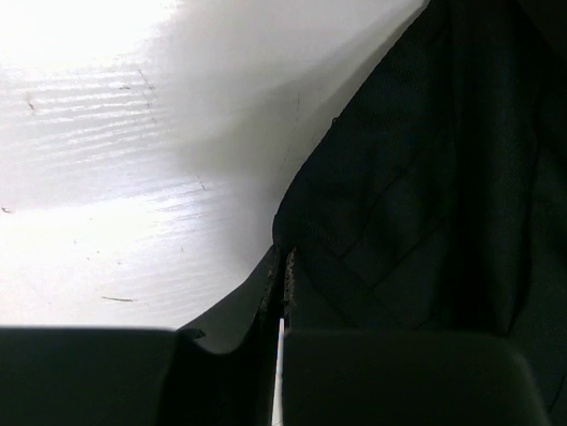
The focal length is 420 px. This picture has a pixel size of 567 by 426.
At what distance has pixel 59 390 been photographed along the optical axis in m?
0.032

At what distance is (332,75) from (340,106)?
0.013 m

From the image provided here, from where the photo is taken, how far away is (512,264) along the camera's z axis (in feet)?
0.651

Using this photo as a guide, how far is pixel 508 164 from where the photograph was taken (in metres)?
0.173

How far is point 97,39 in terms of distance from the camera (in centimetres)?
13.9

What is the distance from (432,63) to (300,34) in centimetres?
5.1

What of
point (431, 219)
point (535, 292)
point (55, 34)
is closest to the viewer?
point (55, 34)

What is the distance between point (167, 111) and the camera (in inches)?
6.04

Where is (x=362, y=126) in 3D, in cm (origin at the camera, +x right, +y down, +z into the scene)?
(3.1, -3.4, 16.2)

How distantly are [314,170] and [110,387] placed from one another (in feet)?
0.462

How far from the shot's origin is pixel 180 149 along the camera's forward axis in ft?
0.529

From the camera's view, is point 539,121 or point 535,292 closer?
point 539,121

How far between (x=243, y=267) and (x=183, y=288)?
0.094ft

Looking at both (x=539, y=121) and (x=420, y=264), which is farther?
(x=420, y=264)

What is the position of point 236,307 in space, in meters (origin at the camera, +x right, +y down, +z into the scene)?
(-0.010, 0.020, 0.091)

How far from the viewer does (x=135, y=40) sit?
14.0 cm

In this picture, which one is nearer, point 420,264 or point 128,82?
point 128,82

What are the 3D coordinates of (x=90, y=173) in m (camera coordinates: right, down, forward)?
(-0.073, -0.015, 0.161)

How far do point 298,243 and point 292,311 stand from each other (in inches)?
3.42

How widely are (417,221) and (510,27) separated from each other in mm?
85

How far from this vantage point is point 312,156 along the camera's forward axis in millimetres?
165

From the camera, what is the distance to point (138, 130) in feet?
0.510

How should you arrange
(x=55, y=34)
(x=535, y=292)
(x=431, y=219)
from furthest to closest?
(x=535, y=292) → (x=431, y=219) → (x=55, y=34)
